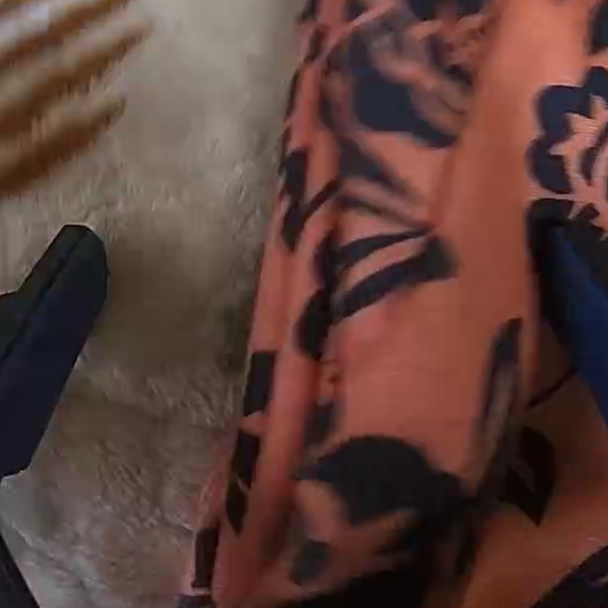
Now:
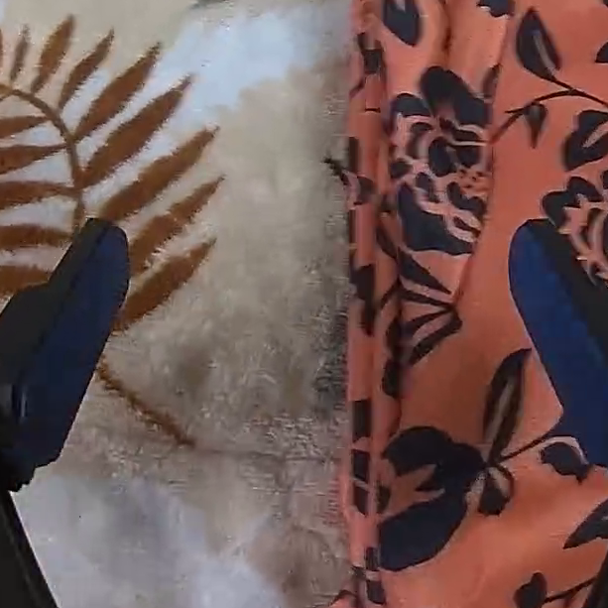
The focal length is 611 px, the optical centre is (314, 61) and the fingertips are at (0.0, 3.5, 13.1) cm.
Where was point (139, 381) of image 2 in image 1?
out of view
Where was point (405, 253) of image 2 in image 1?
[355, 134]
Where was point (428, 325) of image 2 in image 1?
[384, 253]
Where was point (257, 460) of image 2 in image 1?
[124, 417]
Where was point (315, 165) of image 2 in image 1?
[282, 21]
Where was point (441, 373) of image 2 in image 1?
[409, 342]
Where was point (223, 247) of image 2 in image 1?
[134, 114]
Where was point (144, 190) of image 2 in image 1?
[50, 37]
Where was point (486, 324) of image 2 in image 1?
[473, 268]
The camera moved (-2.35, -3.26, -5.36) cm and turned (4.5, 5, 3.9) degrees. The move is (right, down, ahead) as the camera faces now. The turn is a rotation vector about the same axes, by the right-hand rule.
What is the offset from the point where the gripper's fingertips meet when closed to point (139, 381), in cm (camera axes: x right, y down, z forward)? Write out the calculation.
Same point in image 1: out of view, so can't triangulate
Estimated depth: about 15.0 cm
Right of the camera: about -4.9 cm
Down from the camera: about 9.0 cm
From the fingertips = (right, down, depth) - fingertips = (-4.9, 9.0, 15.0) - (0.0, 3.5, 13.1) = (-4.9, 5.5, 1.9) cm
Between the fingers? no
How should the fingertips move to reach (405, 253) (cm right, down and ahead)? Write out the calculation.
Same point in image 1: (355, 134)
Lens distortion: small
Corrected for the turn = (355, 134) rotated by (-4.5, -5, -3.9) degrees = (308, 182)
Parallax in x = 308 - 405 = -97 px
Pixels from centre = 308 - 314 = -6 px
Depth = (focal length * move right - pixels from centre * move ahead) / parallax = (611 * (-2.35) - (-6) * (-5.36)) / (-97) = (-1435.85 - 32.16) / (-97) = -1468.01 / (-97) = 15.1 cm
Right of the camera: about 2.4 cm
Down from the camera: about 5.0 cm
From the fingertips = (right, down, depth) - fingertips = (2.4, 5.0, 15.1) - (0.0, 3.5, 13.1) = (2.4, 1.5, 2.0) cm
Between the fingers? no
